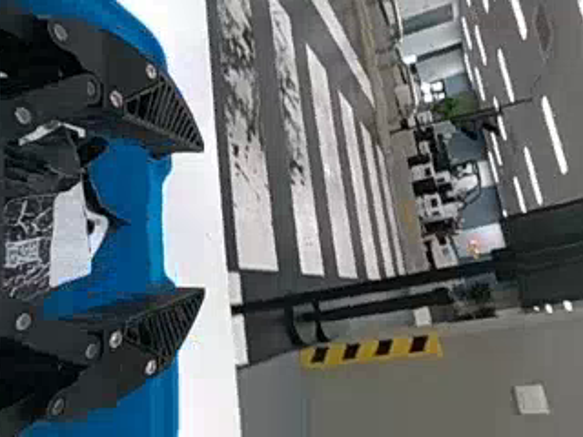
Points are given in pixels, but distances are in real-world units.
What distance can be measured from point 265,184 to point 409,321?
4.307 meters

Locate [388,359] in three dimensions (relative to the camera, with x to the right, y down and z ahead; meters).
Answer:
(0.529, 0.766, 2.097)

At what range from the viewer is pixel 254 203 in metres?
2.207

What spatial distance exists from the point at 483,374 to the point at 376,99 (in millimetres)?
5641

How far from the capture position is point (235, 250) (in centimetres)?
194.9

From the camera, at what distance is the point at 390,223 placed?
19.340 feet

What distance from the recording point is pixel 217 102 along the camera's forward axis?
81.22 inches

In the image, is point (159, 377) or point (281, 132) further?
point (281, 132)

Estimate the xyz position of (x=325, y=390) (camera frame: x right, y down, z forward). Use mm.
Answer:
(194, 973, 2223)

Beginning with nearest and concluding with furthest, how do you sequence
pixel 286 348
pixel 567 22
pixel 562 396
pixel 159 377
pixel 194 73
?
pixel 159 377, pixel 194 73, pixel 562 396, pixel 286 348, pixel 567 22

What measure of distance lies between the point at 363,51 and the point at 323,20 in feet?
7.025

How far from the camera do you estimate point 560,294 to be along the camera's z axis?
4.192ft

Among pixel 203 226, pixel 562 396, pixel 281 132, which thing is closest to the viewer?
pixel 203 226

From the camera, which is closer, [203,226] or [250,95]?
[203,226]

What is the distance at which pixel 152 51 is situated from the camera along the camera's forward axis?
337 mm

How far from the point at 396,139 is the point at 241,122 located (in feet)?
17.632

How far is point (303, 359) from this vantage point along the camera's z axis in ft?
7.581

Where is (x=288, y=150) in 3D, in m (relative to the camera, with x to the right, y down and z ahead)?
(-0.012, -0.480, 2.802)

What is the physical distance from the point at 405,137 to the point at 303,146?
14.857 ft

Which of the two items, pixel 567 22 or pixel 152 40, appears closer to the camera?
pixel 152 40

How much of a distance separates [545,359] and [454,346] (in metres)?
0.422

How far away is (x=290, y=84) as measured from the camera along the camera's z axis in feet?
10.021

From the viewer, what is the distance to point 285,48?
10.137ft
